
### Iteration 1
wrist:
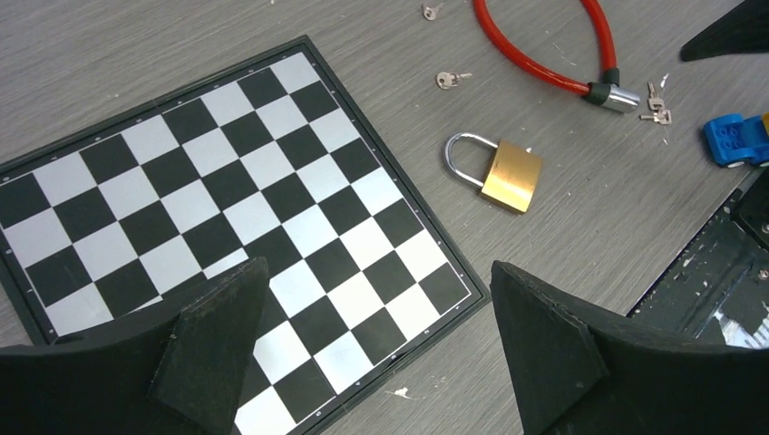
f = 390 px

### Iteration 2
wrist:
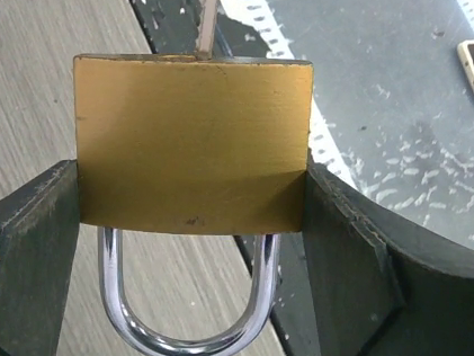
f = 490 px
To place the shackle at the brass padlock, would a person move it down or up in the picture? up
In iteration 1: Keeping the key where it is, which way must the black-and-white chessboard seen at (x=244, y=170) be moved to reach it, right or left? right
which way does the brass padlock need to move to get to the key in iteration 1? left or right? right
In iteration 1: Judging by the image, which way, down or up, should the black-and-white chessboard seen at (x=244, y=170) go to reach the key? up
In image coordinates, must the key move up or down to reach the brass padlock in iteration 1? down
